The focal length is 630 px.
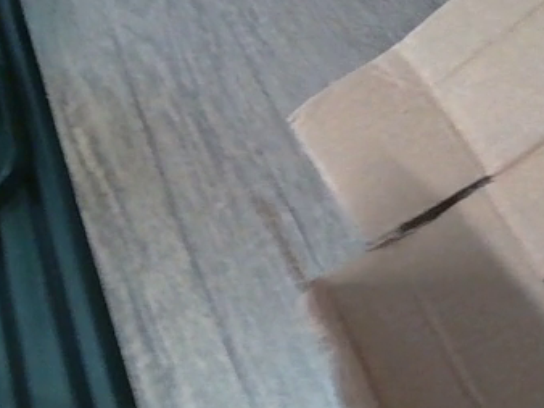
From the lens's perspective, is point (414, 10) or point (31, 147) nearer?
point (414, 10)

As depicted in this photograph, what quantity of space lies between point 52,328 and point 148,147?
0.081m

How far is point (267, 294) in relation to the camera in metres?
0.197

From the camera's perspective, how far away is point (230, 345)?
199 millimetres

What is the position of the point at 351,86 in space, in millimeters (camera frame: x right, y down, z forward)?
(25, -36, 192)

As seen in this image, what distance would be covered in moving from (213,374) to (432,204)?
8.7 cm

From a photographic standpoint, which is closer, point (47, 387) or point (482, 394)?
point (482, 394)

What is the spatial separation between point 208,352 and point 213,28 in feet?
0.439

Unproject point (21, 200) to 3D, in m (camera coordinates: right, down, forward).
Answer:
(-0.115, -0.001, 0.302)

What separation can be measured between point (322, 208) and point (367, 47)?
0.188ft

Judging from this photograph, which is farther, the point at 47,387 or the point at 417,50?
the point at 47,387

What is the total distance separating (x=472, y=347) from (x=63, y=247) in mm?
181

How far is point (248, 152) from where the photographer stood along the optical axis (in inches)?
8.84

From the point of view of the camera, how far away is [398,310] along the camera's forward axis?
0.164 m

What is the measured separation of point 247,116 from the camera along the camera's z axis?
23.2 centimetres

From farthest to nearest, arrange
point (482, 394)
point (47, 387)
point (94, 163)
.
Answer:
point (94, 163), point (47, 387), point (482, 394)

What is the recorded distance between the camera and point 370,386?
0.532 ft

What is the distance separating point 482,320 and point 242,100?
0.125 meters

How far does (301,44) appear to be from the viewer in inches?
8.98

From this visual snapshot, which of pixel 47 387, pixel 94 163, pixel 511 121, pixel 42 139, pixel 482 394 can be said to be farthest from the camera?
pixel 42 139

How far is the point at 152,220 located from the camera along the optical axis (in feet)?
0.798

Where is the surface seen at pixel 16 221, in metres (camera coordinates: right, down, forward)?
(-0.116, 0.008, 0.298)

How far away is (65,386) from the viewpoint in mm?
237
